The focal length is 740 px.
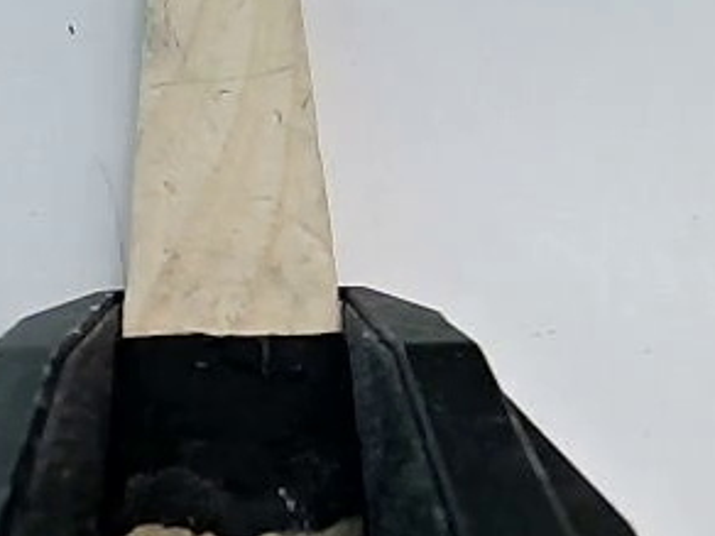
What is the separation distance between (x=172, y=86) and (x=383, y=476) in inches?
2.88

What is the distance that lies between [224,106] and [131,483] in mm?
61

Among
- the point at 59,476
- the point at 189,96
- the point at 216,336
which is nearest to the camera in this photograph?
the point at 59,476

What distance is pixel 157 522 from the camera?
7.7 cm

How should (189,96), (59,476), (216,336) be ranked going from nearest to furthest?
(59,476) → (216,336) → (189,96)

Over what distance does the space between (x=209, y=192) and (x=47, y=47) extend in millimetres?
53

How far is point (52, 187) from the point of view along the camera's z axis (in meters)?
0.114

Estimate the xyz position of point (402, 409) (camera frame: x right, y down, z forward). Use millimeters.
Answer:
(4, 13, 70)

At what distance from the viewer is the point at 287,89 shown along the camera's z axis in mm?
118

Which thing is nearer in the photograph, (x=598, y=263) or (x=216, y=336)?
(x=216, y=336)

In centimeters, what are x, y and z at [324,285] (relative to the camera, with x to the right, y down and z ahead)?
(-0.4, 0.2, 9.7)

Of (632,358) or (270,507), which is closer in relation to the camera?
(270,507)

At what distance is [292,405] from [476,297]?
43 millimetres

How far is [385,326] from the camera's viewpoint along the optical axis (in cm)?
8.1

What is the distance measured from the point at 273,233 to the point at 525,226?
49 millimetres

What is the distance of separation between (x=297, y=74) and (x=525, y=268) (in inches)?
1.88

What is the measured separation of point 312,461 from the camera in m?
0.084

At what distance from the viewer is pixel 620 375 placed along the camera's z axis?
4.70 inches

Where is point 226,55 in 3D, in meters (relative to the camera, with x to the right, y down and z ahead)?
(-0.022, -0.035, 0.122)

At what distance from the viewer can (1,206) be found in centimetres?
11.0

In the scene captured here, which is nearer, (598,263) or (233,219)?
(233,219)

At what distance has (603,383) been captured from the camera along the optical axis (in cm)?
11.7

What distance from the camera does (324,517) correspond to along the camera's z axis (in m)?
0.081
